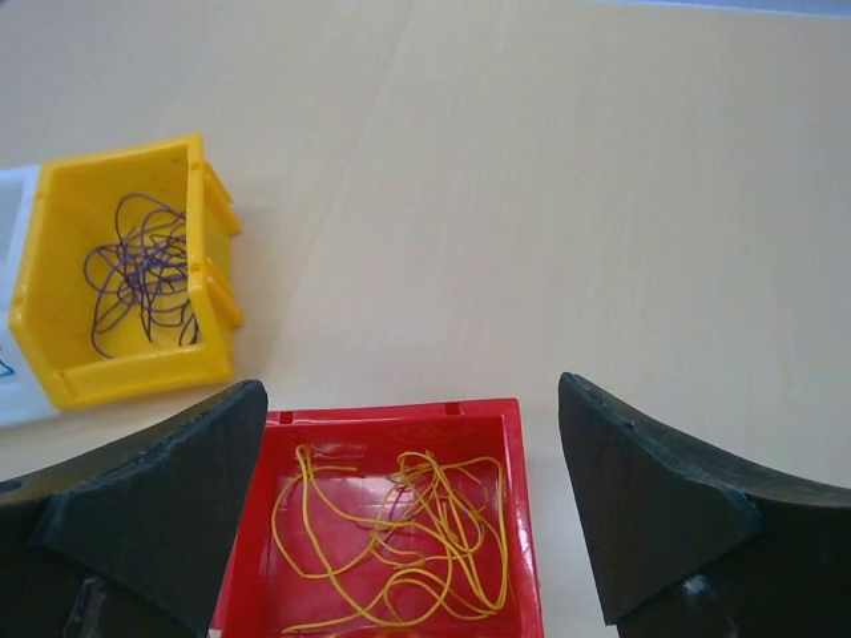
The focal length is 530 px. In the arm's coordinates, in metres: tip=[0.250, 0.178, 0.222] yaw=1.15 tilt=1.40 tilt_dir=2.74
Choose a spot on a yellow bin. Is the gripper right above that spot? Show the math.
Yellow bin: pixel (81, 192)
Spot straight below the gripper: (450, 514)
Gap right in the picture ≈ -0.271 m
Gap up in the picture ≈ 0.227 m
Picture right, in the arm's axes = (cos(yaw), sin(yaw)) = (cos(1.15), sin(1.15)) = (0.408, 0.913)
Picture up, in the arm's axes = (-sin(yaw), cos(yaw)) = (-0.913, 0.408)
Move = gap right * picture right + gap up * picture up = -0.271 * (0.408, 0.913) + 0.227 * (-0.913, 0.408) = (-0.318, -0.155) m
New position = tip + move = (0.250, 0.178) + (-0.318, -0.155) = (-0.068, 0.023) m
Length of the move = sqrt((-0.318)^2 + (-0.155)^2) = 0.354 m
Lined up (within 0.02 m)? 0.354 >= 0.02, so no
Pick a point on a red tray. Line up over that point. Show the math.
Red tray: pixel (263, 598)
Spot straight below the gripper: (450, 514)
Gap right in the picture ≈ -0.109 m
Gap up in the picture ≈ -0.045 m
Picture right, in the arm's axes = (cos(yaw), sin(yaw)) = (cos(1.15), sin(1.15)) = (0.408, 0.913)
Picture up, in the arm's axes = (-sin(yaw), cos(yaw)) = (-0.913, 0.408)
Move = gap right * picture right + gap up * picture up = -0.109 * (0.408, 0.913) + (-0.045) * (-0.913, 0.408) = (-0.003, -0.118) m
New position = tip + move = (0.250, 0.178) + (-0.003, -0.118) = (0.247, 0.060) m
Length of the move = sqrt((-0.003)^2 + (-0.118)^2) = 0.118 m
Lined up already (within 0.02 m)? 0.118 >= 0.02, so no
